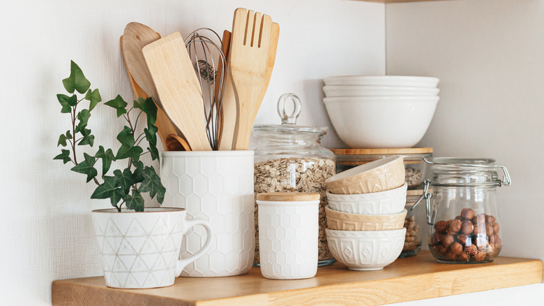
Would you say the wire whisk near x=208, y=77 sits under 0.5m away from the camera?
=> no
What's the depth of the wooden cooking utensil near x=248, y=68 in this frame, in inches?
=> 46in
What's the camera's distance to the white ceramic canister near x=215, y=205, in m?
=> 1.13m
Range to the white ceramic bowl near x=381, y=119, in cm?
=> 127cm
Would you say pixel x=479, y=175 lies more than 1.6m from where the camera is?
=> no
